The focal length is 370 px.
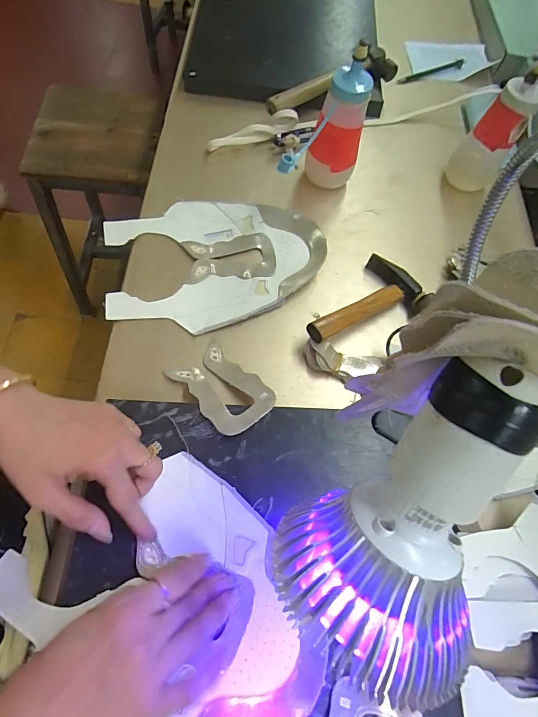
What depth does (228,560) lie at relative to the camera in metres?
0.297

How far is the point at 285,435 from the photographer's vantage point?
0.345 metres

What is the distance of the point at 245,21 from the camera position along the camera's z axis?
0.639m

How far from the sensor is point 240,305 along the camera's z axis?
413 millimetres

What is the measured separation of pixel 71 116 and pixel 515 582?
106.0 centimetres

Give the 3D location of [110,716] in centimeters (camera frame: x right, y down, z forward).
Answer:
(-8.4, 19.1, 19.6)

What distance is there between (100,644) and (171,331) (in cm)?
27.2

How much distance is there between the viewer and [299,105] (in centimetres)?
53.2

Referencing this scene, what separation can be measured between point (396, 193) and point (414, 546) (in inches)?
19.35

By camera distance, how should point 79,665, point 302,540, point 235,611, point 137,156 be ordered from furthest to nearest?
1. point 137,156
2. point 235,611
3. point 79,665
4. point 302,540

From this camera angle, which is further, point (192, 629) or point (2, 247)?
point (2, 247)

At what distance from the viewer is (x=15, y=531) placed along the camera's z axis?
12.93 inches

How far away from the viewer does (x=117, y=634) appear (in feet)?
0.703

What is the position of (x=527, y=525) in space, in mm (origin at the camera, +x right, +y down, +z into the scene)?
(232, 150, 331)

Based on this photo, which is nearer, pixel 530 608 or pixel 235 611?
pixel 235 611

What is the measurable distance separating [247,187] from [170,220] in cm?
11.8

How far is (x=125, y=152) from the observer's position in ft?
2.521

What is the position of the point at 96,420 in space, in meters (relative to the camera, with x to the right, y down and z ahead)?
(-0.132, 0.047, 0.282)

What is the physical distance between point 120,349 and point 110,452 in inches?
5.89

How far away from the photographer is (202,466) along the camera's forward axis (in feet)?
1.058

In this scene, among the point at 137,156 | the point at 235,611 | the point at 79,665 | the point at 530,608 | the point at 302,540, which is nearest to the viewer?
the point at 302,540

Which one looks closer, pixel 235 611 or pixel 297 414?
pixel 235 611

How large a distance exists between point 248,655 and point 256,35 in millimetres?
890
